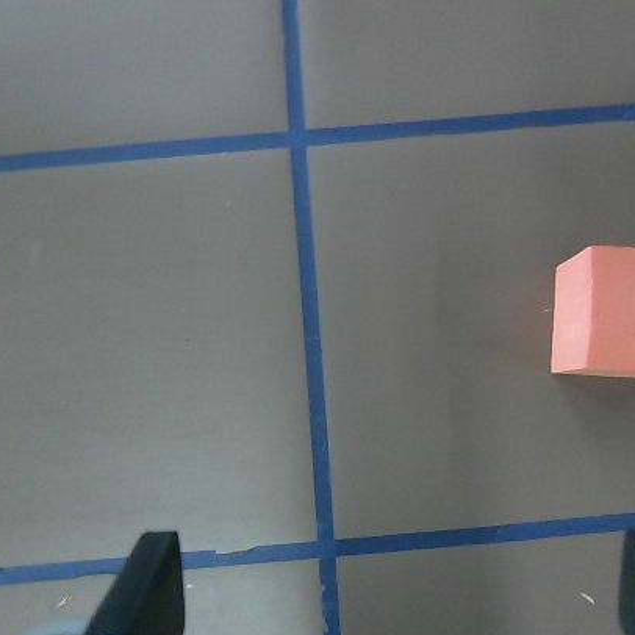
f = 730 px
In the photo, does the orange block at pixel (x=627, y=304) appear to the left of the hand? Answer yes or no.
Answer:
no
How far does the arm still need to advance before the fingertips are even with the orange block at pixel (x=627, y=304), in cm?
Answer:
Roughly 22.9 centimeters.
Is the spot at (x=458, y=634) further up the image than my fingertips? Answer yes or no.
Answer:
No.
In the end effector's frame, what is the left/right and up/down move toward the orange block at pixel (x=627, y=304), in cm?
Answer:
12.7 centimeters right, 2.8 centimeters up.
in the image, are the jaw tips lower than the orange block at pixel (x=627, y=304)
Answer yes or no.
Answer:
Yes.
